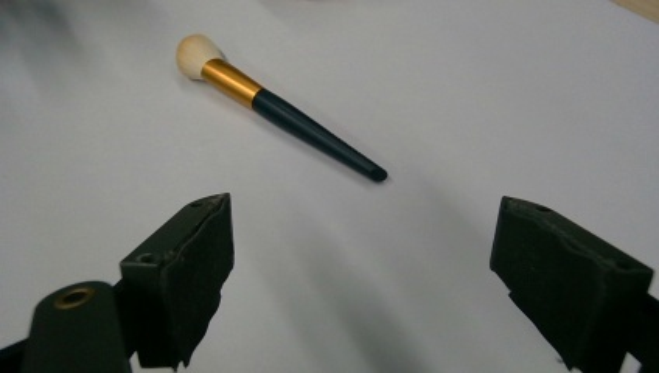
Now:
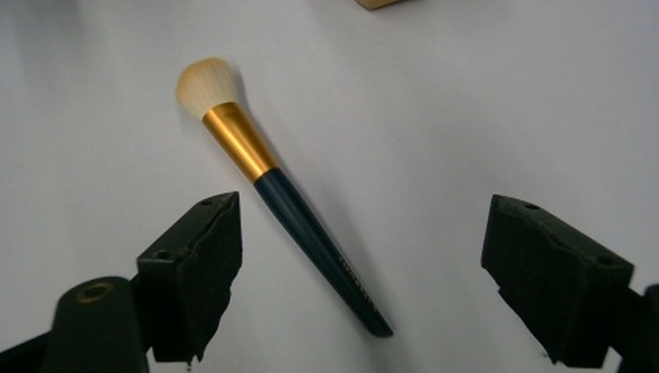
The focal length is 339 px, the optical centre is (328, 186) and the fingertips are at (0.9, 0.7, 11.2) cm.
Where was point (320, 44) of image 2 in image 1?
[275, 21]
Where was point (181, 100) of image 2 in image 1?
[182, 61]
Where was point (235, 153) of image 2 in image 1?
[231, 87]
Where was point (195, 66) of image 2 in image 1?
[187, 37]
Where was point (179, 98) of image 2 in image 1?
[180, 60]
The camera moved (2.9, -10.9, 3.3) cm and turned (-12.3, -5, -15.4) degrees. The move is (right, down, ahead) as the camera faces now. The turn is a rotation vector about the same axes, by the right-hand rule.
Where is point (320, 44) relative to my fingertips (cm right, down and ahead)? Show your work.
Same point in image 1: (275, 21)
Lens distortion: small
Corrected for the turn = (275, 21) rotated by (12.3, 5, 15.4) degrees = (362, -85)
Parallax in y = -85 − 44 = -129 px
Pixels from centre = -85 − 186 = -271 px
Depth = (focal length × move down − pixels from centre × move ahead) / parallax = (339 × (-10.9) − (-271) × 3.3) / (-129) = (-3695.1 − (-894.3)) / (-129) = -2800.8 / (-129) = 21.7 cm
Right of the camera = (x − centre x) × depth / focal length = (320 − 328) × 21.7 / 339 = -0.5 cm
Down from the camera = (y − centre y) × depth / focal length = (44 − 186) × 21.7 / 339 = -9.1 cm
Offset = (right, down, depth) − fingertips = (-0.5, -9.1, 21.7) − (0.9, 0.7, 11.2) = (-1.4, -9.8, 10.5) cm
Between the fingers? no
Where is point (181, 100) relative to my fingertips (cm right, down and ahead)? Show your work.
Same point in image 1: (182, 61)
Lens distortion: small
Corrected for the turn = (182, 61) rotated by (12.3, 5, 15.4) degrees = (252, -59)
Parallax in y = -59 − 100 = -159 px
Pixels from centre = -59 − 186 = -245 px
Depth = (focal length × move down − pixels from centre × move ahead) / parallax = (339 × (-10.9) − (-245) × 3.3) / (-159) = (-3695.1 − (-808.5)) / (-159) = -2886.6 / (-159) = 18.2 cm
Right of the camera = (x − centre x) × depth / focal length = (181 − 328) × 18.2 / 339 = -7.9 cm
Down from the camera = (y − centre y) × depth / focal length = (100 − 186) × 18.2 / 339 = -4.6 cm
Offset = (right, down, depth) − fingertips = (-7.9, -4.6, 18.2) − (0.9, 0.7, 11.2) = (-8.8, -5.3, 7.0) cm
Between the fingers? no
